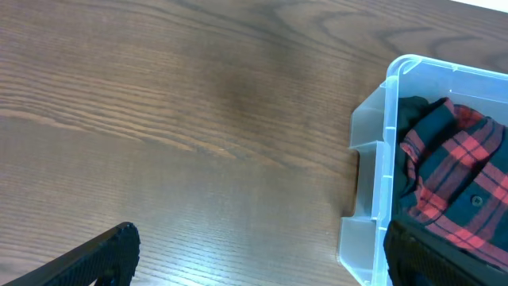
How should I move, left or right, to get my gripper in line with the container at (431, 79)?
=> right
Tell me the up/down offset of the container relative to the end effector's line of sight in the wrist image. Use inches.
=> up: 0.3 inches
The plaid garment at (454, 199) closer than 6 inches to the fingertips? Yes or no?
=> no
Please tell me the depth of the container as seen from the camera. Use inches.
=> approximately 11.9 inches
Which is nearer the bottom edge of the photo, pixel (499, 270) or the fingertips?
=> pixel (499, 270)
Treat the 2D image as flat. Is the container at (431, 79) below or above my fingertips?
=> above
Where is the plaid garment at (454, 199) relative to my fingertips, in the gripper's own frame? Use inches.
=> right: 8.9 inches; down: 4.4 inches; forward: 6.4 inches
